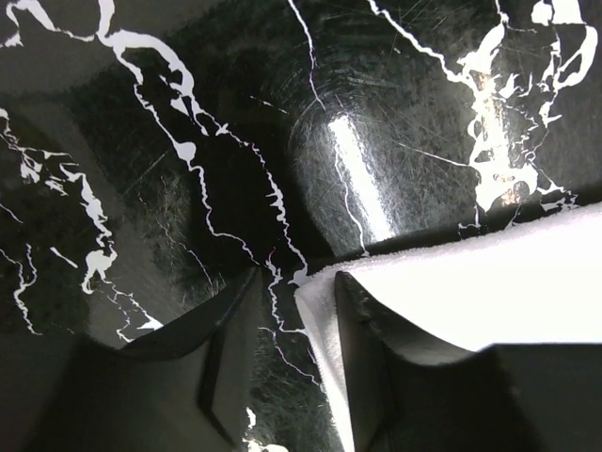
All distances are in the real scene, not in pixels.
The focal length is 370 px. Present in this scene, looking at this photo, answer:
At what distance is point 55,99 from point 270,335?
0.122 meters

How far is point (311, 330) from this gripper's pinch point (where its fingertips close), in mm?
31

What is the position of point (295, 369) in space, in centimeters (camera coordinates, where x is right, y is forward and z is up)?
(-0.3, 17.5, -6.7)

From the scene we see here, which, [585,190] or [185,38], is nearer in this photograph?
[185,38]

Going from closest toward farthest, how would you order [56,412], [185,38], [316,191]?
[56,412] < [185,38] < [316,191]

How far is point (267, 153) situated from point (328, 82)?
0.033m

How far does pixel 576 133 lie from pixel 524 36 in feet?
0.154

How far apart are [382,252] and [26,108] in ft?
0.456

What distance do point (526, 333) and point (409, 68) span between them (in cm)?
13.4

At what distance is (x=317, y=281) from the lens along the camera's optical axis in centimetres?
15.7

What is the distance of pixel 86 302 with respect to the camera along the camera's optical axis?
0.147 meters

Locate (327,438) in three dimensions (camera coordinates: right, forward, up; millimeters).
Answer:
(14, 197, -113)

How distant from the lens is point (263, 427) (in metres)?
0.187

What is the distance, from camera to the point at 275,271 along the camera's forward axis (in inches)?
6.04

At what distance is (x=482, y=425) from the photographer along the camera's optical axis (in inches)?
1.57

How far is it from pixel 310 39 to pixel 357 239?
0.253ft

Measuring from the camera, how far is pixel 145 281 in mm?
147

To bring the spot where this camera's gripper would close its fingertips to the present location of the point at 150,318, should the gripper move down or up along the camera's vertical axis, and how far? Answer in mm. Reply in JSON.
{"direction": "down", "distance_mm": 18}

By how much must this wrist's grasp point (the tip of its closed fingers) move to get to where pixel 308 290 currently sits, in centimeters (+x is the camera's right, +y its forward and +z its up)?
(0.5, 0.9, -0.7)

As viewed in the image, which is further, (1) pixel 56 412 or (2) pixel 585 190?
(2) pixel 585 190

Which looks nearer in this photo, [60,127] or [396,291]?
[60,127]

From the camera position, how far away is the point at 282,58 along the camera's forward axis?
123mm

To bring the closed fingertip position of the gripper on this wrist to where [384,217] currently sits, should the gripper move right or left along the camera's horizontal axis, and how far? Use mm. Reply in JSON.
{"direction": "right", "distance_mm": 35}

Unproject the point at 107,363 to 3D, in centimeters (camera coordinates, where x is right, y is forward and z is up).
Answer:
(-2.3, 4.3, -1.6)

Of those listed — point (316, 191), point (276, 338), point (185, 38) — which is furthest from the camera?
point (276, 338)

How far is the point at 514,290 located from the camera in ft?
0.532

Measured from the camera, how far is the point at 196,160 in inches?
5.19
